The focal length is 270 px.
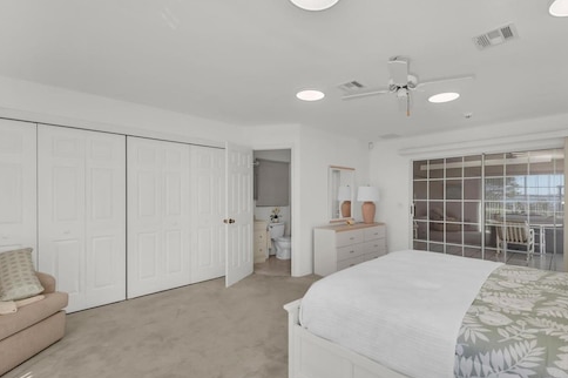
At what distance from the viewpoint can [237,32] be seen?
6.49ft

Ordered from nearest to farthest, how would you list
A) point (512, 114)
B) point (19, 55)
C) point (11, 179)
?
point (19, 55) → point (11, 179) → point (512, 114)

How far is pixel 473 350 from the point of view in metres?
1.10

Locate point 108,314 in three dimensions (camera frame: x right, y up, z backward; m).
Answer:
(-1.90, -1.38, -3.22)

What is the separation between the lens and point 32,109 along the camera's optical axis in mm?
3124

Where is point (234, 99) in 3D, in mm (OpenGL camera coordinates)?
(-569, 1077, -3385)

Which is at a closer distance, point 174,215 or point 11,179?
point 11,179

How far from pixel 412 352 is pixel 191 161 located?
3738 millimetres

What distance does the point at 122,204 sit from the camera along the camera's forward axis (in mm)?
3658

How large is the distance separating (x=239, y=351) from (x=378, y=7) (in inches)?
108

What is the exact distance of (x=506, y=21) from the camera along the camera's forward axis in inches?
65.5

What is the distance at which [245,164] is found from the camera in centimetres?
458

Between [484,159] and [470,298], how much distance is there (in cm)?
395

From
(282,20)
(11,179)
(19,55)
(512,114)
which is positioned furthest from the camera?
(512,114)

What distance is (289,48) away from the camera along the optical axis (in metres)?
2.14

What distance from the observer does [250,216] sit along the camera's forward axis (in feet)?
15.5

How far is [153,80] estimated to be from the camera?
115 inches

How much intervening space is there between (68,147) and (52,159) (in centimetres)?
19

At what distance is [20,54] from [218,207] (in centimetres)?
265

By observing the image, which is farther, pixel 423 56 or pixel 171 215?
pixel 171 215

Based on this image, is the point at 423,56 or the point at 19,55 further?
the point at 19,55

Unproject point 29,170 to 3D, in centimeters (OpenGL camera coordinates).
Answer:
(-257, 18, -311)

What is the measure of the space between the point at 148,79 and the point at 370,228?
399cm
